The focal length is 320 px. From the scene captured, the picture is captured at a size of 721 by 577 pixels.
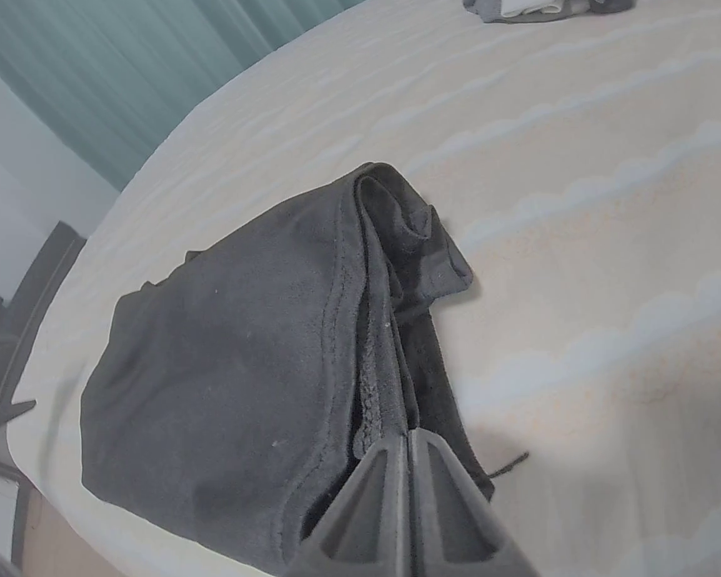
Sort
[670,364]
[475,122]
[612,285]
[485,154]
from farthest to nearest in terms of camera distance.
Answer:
[475,122], [485,154], [612,285], [670,364]

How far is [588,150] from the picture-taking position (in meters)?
0.141

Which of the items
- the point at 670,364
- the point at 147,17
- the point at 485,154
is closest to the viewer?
the point at 670,364

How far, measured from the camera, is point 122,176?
6.606 feet

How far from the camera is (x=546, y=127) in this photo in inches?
6.48

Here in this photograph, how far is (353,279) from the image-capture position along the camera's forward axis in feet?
0.408

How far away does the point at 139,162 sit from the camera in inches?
75.69

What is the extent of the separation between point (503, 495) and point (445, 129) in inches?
8.67

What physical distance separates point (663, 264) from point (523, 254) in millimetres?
61

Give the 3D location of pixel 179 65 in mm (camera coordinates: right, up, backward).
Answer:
(-1006, 1157, -1397)

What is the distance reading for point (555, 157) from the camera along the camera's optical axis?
15.1cm

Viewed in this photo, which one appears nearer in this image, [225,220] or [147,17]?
[225,220]

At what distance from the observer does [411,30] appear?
1.294 feet

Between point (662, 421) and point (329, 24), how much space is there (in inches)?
47.19

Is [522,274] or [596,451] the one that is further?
[522,274]

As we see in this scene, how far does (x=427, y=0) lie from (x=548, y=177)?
612 millimetres

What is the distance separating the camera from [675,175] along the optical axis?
0.106m

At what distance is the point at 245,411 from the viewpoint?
13.7 centimetres

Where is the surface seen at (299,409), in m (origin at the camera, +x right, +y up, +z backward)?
(-0.024, -0.047, -0.122)

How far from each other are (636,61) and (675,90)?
50mm

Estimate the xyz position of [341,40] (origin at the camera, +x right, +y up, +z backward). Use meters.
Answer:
(-0.053, 0.520, -0.575)

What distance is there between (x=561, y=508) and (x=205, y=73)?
79.84 inches

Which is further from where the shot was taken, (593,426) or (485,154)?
(485,154)
